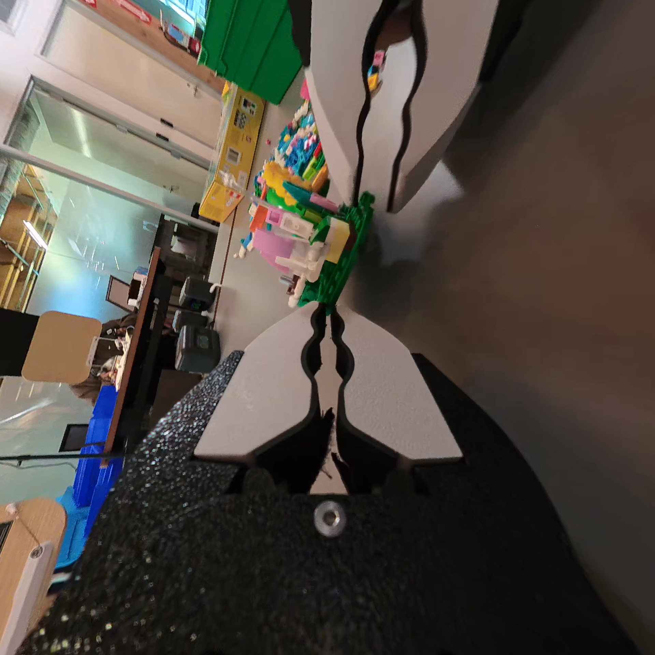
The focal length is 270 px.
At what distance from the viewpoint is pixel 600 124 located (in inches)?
3.76

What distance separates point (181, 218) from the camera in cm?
376.0

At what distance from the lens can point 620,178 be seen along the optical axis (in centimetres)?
8.8

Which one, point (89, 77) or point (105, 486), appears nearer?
point (105, 486)

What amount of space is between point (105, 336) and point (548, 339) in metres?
2.33

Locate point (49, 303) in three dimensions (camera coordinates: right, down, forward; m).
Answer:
(-3.017, -0.257, 2.984)

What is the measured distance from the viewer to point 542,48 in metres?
0.12

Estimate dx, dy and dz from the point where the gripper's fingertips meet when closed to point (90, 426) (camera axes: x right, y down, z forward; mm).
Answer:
(-1365, 583, 1441)

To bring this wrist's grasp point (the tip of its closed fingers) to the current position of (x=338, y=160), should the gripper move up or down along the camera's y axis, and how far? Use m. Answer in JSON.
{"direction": "up", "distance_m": 0.067}

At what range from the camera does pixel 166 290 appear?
5.459 ft

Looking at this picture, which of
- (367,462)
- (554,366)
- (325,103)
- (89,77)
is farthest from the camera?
(89,77)

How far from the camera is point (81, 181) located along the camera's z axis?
10.455 ft

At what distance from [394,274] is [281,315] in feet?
0.50

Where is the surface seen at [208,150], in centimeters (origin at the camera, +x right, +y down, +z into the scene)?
(-175.2, -262.0, 406.2)

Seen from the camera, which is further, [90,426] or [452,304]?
[90,426]

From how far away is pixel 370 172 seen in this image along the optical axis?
0.21m

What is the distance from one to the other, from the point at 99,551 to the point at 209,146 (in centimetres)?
525.3

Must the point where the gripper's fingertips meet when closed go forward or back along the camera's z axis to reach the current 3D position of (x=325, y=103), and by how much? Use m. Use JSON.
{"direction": "back", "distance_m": 0.029}

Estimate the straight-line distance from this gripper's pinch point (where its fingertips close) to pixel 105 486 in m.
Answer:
1.95

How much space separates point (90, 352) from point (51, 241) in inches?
106.60

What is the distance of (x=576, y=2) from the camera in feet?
0.36

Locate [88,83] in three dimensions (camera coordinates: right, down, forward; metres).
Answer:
(-2.921, -2.988, 3.364)

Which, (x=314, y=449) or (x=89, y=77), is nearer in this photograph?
(x=314, y=449)

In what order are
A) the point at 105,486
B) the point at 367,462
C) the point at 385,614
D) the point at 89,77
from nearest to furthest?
the point at 385,614
the point at 367,462
the point at 105,486
the point at 89,77

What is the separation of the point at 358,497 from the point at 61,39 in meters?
5.70

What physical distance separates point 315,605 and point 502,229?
0.14 meters

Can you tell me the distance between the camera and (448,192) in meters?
0.14
